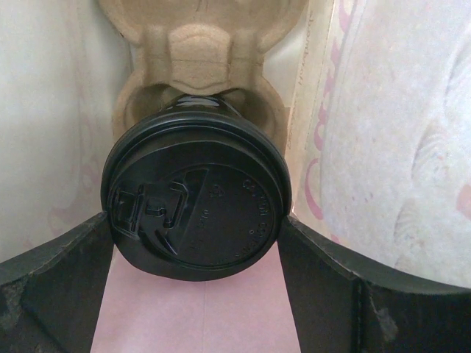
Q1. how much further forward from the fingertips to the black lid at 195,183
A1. Counting only the direction the gripper points, the black lid at 195,183 is ahead of the jaw tips by 0.005m.

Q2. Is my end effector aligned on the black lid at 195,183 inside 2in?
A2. yes

